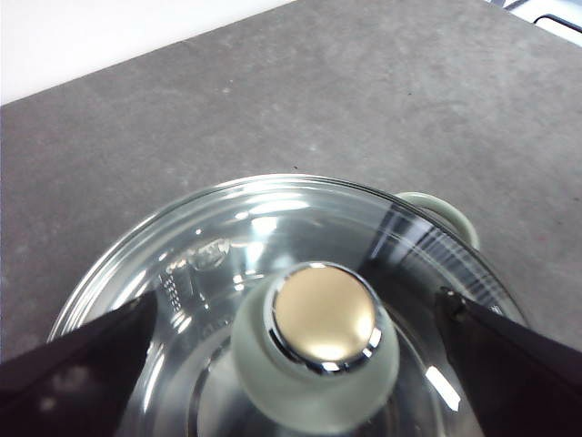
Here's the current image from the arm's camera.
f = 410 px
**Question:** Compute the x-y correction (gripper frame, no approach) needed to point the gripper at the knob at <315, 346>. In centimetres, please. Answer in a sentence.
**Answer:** The horizontal and vertical correction to target the knob at <315, 346> is 0.6 centimetres right and 2.6 centimetres down.

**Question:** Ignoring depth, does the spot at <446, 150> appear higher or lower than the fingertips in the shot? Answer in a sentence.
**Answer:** The spot at <446, 150> is higher in the shot.

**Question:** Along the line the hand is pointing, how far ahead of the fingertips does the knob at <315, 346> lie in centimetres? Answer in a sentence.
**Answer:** Measured along the approach axis, the fingertips are short of the knob at <315, 346> by 1.2 centimetres.

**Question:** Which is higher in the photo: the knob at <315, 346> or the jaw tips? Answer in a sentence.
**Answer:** The jaw tips are higher in the photo.

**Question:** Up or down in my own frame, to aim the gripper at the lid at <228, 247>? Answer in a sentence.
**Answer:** For pointing at the lid at <228, 247>, the required vertical shift in gripper coordinates is down.

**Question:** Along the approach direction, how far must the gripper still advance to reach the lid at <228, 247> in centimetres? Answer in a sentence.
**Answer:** Counting only the direction the gripper points, the lid at <228, 247> is ahead of the jaw tips by 12.8 centimetres.

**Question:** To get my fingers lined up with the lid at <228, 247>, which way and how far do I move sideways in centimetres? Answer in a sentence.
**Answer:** Laterally, the lid at <228, 247> lies away from the gripper tips by 4.4 centimetres left.

